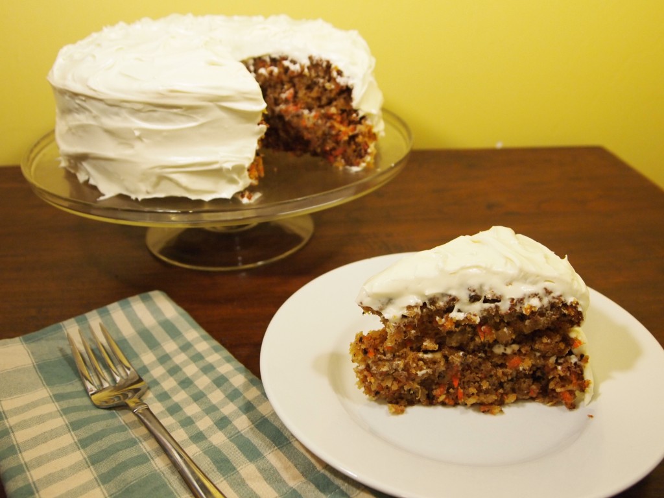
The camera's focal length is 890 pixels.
Question: For a two-finger grasp, how wide is the slice of carrot cake located at x=476, y=326?
Answer: Around 93 mm

Question: What's the distance from my viewpoint to the slice of carrot cake located at x=476, y=326?
Answer: Around 480 mm

